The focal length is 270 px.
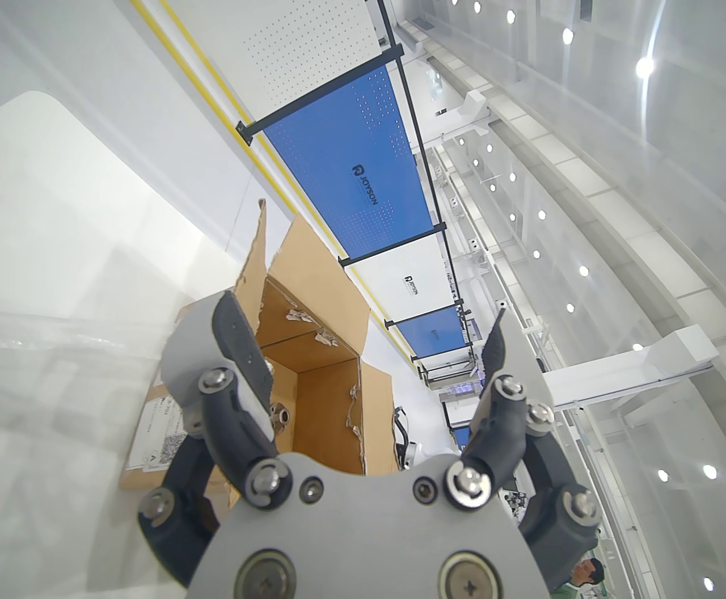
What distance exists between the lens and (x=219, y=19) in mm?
1453

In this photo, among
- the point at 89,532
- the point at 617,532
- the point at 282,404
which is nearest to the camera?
the point at 89,532

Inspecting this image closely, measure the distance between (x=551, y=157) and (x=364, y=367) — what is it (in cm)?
620.9

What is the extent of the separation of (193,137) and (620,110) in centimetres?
555.5

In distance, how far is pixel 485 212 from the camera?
6.817m

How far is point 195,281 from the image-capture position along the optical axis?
439 mm

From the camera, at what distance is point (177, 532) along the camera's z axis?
0.064m

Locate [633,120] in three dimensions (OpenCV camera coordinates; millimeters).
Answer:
(3838, -2609, 3552)

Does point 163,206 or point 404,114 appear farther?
point 404,114

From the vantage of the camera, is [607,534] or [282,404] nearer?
[282,404]

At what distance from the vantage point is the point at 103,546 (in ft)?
0.760

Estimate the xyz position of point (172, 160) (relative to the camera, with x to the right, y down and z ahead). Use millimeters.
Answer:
(-940, -664, 1240)

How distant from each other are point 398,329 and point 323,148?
8.789 ft

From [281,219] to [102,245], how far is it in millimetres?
1895

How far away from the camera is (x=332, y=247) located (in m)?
2.815

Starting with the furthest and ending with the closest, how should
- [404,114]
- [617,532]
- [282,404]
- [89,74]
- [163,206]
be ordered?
[617,532]
[404,114]
[89,74]
[282,404]
[163,206]

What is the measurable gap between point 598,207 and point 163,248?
19.604 ft

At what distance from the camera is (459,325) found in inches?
156.94

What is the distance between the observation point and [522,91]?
17.234 ft

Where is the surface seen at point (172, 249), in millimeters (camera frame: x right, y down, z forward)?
(-311, -78, 415)

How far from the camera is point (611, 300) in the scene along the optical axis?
487.0 centimetres

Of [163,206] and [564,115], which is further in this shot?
[564,115]

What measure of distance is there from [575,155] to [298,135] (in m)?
5.378
